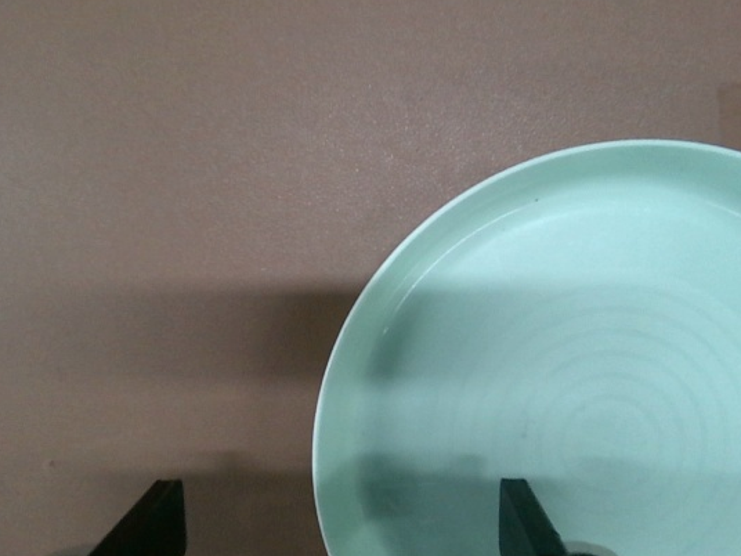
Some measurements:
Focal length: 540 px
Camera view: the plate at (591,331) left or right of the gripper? right
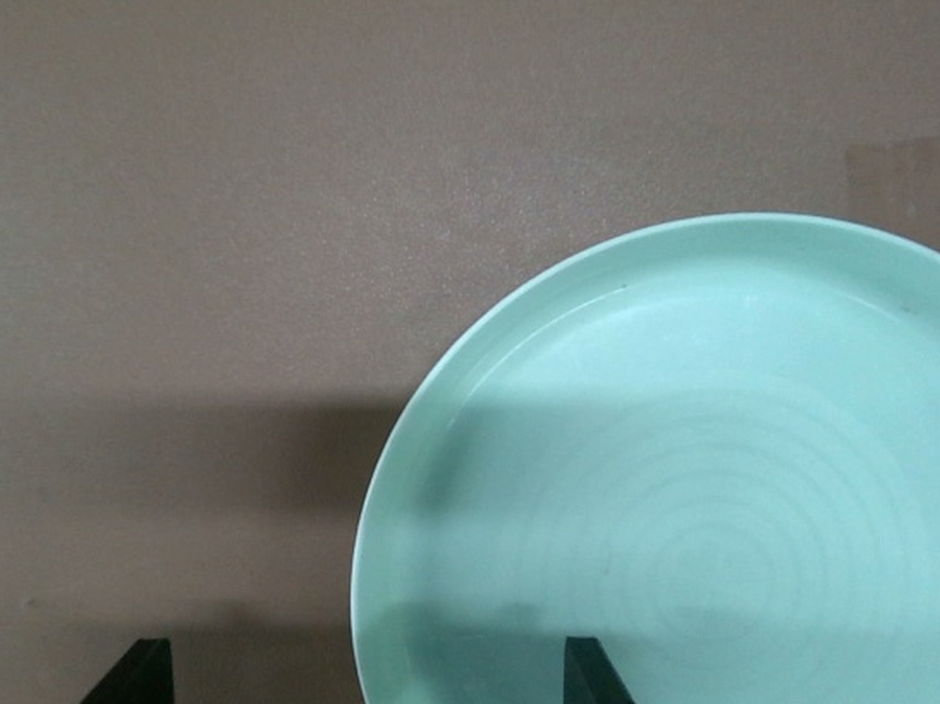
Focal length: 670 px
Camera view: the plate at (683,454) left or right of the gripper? right
